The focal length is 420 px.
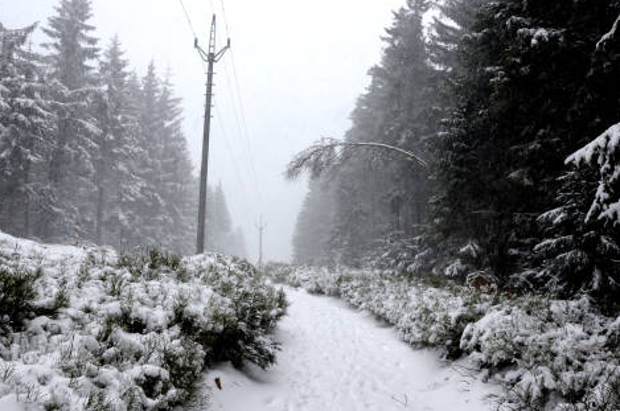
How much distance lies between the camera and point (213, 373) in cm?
579

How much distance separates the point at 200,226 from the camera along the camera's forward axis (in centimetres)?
1695

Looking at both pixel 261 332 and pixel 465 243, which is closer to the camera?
pixel 261 332

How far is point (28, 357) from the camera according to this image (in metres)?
3.50

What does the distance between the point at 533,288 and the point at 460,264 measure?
325 cm

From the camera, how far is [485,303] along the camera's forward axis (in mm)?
7546

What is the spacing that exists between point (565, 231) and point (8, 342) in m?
8.79

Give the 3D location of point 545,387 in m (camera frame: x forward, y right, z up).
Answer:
(4.80, 2.72, -2.10)

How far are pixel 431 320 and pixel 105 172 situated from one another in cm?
2686

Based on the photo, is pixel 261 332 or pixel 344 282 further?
pixel 344 282

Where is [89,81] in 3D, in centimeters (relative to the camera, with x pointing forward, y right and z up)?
(2790, -1469, 828)

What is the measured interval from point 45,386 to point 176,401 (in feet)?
4.59

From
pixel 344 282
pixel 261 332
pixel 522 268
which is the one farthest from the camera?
pixel 344 282

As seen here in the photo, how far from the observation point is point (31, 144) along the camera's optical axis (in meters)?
22.7

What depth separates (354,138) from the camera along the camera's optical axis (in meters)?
32.7

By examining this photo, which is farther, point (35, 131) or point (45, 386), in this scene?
point (35, 131)

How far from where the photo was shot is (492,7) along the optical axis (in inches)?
397

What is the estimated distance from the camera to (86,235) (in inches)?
1207

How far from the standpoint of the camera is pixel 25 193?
2299cm

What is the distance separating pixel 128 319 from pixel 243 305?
7.67 ft

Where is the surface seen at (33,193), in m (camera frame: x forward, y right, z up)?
(23.13, -15.23, 0.66)

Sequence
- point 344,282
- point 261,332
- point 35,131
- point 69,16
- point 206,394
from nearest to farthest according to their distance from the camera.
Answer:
1. point 206,394
2. point 261,332
3. point 344,282
4. point 35,131
5. point 69,16

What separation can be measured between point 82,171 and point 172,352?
26.0m
